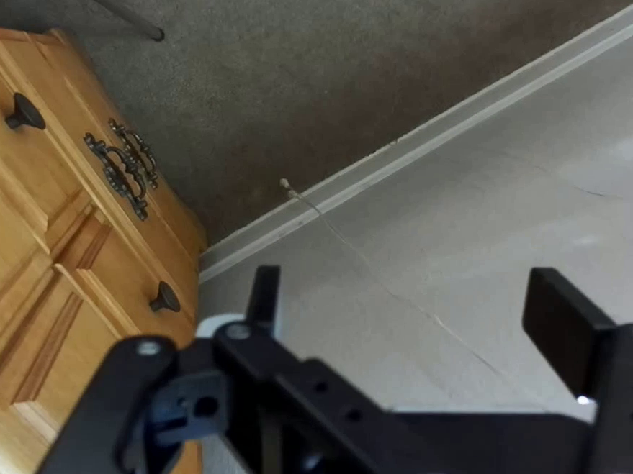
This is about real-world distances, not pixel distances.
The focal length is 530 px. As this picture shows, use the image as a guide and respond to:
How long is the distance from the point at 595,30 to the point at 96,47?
2.583 ft

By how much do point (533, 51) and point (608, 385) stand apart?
0.950 meters

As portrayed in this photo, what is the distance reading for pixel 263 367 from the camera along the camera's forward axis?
0.326ft

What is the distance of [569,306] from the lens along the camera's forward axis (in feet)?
0.455

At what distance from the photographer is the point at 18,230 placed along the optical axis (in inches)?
12.06

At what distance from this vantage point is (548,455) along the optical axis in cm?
8.6

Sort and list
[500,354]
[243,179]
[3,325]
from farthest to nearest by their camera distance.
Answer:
[243,179] > [500,354] > [3,325]

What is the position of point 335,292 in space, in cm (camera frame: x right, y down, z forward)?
(2.2, 6.7, 64.0)

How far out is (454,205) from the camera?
684 millimetres

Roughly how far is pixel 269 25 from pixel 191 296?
461mm

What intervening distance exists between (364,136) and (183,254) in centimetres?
40.1

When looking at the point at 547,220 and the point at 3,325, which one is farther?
the point at 547,220

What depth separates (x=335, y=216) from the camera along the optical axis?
838mm

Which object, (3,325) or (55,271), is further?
(55,271)

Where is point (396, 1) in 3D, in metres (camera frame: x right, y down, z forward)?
(0.126, -0.375, 0.839)

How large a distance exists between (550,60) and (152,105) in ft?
2.166

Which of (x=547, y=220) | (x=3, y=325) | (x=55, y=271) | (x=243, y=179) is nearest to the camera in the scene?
(x=3, y=325)

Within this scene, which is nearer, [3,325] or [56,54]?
[3,325]

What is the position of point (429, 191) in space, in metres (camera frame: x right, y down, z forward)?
(0.159, -0.064, 0.748)

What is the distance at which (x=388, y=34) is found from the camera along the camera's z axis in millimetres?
855

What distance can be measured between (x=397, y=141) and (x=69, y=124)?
0.559m

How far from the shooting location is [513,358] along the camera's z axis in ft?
1.388

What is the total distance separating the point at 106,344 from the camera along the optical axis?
32.5 cm
